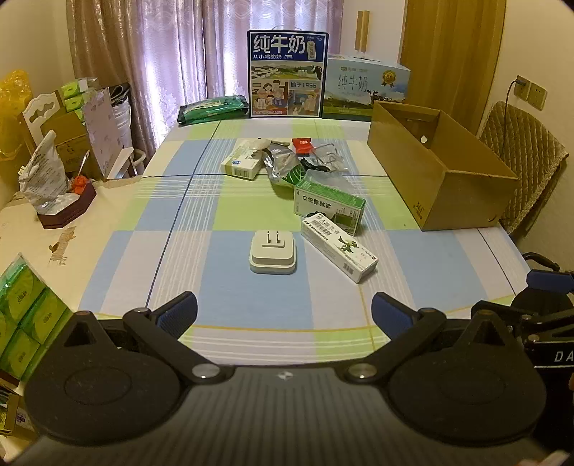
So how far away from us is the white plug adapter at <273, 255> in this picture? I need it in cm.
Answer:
The white plug adapter at <273, 255> sits about 35.6 cm away.
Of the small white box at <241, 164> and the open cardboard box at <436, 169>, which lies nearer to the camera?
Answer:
The nearer one is the open cardboard box.
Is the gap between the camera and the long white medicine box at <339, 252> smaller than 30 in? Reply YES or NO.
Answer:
YES
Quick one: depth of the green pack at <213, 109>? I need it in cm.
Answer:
It's 73.0 cm away.
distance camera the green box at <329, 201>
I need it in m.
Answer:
Looks like 0.410 m.
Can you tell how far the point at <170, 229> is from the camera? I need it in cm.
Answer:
42.7 cm.
